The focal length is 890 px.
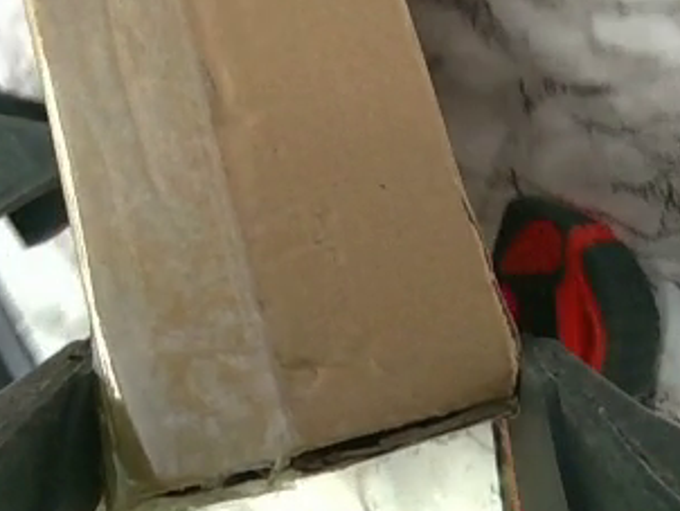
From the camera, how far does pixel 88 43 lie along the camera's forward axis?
0.437 ft

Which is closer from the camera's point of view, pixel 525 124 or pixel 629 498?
pixel 629 498

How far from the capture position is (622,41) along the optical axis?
0.189 meters

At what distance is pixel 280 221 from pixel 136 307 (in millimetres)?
24

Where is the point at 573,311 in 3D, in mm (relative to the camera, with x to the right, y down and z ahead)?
(49, 12, 186)

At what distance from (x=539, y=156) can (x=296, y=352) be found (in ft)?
0.358

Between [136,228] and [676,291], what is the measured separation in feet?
0.383

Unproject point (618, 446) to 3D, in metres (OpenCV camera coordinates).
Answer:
(0.030, 0.020, 0.093)

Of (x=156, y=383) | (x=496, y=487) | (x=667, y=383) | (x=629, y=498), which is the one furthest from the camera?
(x=496, y=487)

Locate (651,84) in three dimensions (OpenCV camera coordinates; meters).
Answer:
(0.066, -0.036, 0.184)

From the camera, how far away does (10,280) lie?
607 millimetres

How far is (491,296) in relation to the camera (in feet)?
0.432

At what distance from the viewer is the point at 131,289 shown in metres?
0.125

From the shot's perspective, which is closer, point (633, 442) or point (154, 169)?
point (633, 442)

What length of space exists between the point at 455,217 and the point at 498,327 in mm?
18

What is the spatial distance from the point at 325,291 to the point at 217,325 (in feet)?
0.053

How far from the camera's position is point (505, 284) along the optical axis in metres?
0.204

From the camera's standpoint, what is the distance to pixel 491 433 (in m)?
0.237

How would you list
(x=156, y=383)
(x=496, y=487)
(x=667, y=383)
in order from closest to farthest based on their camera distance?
(x=156, y=383)
(x=667, y=383)
(x=496, y=487)

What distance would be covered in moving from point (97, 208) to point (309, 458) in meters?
0.047

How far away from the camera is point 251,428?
122 mm

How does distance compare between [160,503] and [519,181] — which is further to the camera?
[519,181]

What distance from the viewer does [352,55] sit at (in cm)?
13.8
